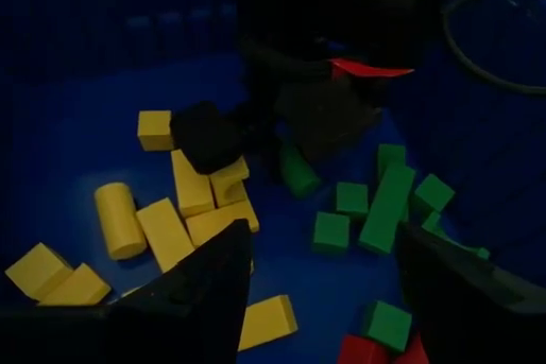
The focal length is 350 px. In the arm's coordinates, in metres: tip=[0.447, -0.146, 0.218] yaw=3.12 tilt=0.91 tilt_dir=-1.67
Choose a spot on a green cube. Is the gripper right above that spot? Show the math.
Green cube: pixel (352, 192)
Going straight down, the gripper lands at: (274, 323)
Error right in the image ≈ 0.070 m
Error up in the image ≈ 0.116 m
Image right, in the arm's axes = (cos(yaw), sin(yaw)) = (cos(3.12), sin(3.12)) = (-1.000, 0.022)
Image up, in the arm's axes = (-sin(yaw), cos(yaw)) = (-0.022, -1.000)
Move = error right · image right + error up · image up = 0.070 · (-1.000, 0.022) + 0.116 · (-0.022, -1.000) = (-0.073, -0.114) m
Target = tip + move = (0.447, -0.146) + (-0.073, -0.114) = (0.374, -0.260) m
Distance to move = √((-0.073)² + (-0.114)²) = 0.135 m
Lined up (within 0.02 m)? 0.135 ≥ 0.02, so no
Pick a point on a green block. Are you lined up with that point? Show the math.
Green block: pixel (387, 323)
Going straight down, the gripper lands at: (274, 323)
Error right in the image ≈ 0.091 m
Error up in the image ≈ 0.001 m
Image right, in the arm's axes = (cos(yaw), sin(yaw)) = (cos(3.12), sin(3.12)) = (-1.000, 0.022)
Image up, in the arm's axes = (-sin(yaw), cos(yaw)) = (-0.022, -1.000)
Move = error right · image right + error up · image up = 0.091 · (-1.000, 0.022) + 0.001 · (-0.022, -1.000) = (-0.091, 0.001) m
Target = tip + move = (0.447, -0.146) + (-0.091, 0.001) = (0.356, -0.145) m
Distance to move = √((-0.091)² + 0.001²) = 0.091 m
Lined up (within 0.02 m)? 0.091 ≥ 0.02, so no
